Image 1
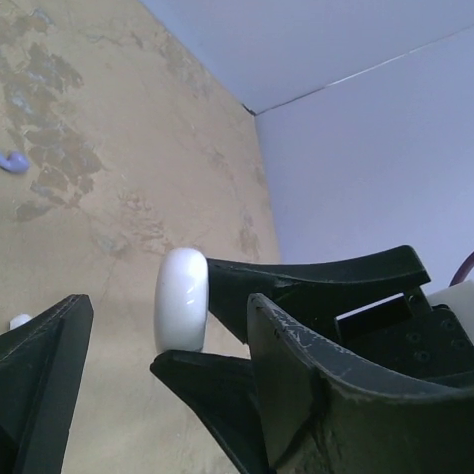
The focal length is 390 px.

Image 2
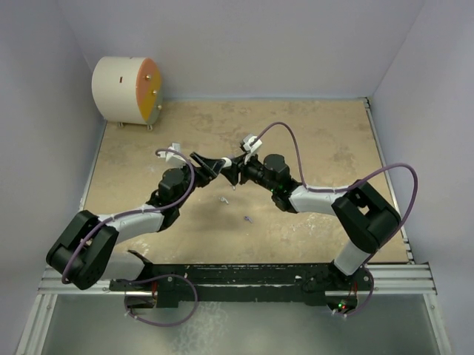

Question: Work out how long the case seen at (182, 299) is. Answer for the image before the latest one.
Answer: 41 millimetres

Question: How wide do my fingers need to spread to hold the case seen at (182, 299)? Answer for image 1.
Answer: 21 millimetres

